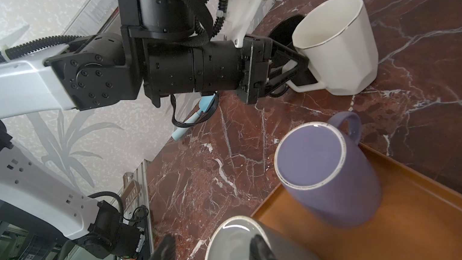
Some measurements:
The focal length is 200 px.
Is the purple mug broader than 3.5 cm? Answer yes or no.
yes

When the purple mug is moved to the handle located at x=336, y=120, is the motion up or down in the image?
up

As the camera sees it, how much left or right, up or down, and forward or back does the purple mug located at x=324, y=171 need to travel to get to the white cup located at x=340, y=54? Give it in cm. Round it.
right: 5 cm, then up: 12 cm, then forward: 6 cm

